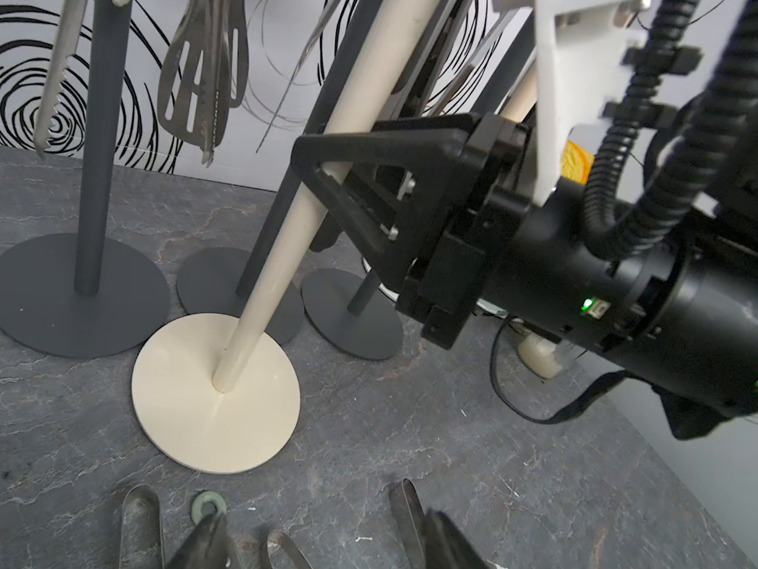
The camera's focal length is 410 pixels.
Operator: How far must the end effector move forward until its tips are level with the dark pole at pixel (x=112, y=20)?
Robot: Approx. 8.2 in
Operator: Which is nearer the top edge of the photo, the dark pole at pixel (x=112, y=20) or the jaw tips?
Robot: The dark pole at pixel (x=112, y=20)
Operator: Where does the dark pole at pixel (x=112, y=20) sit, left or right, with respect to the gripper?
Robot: Left
